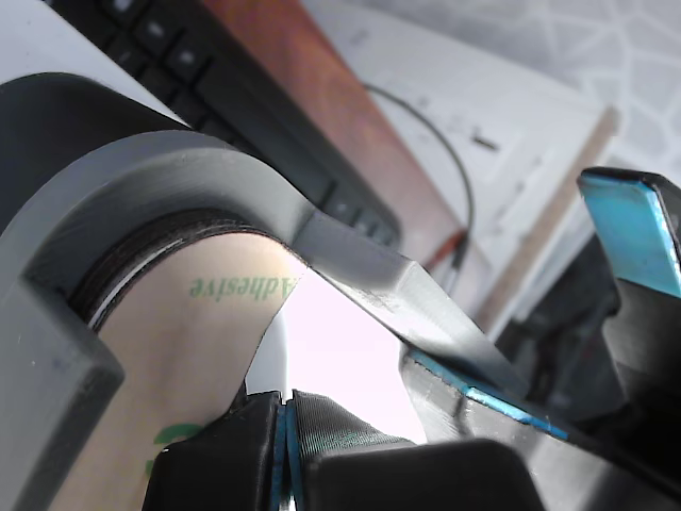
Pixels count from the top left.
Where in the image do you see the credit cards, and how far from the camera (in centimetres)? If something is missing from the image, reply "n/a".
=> n/a
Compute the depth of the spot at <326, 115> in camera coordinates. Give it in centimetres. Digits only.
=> 62.8
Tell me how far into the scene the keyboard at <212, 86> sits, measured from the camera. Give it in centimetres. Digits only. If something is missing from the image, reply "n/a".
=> 49.6
